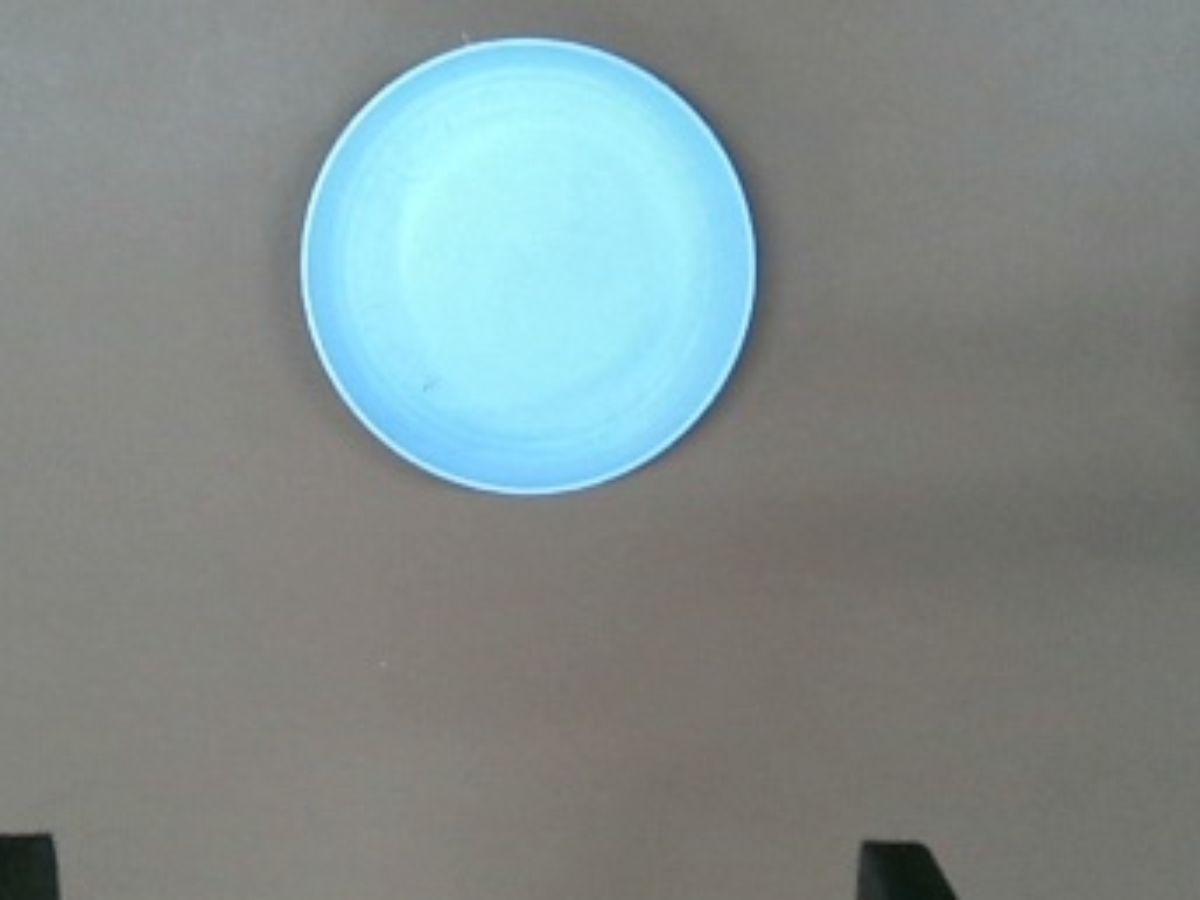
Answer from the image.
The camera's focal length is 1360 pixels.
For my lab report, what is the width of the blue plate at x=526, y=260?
19.8 centimetres
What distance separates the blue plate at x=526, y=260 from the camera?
61.0 centimetres
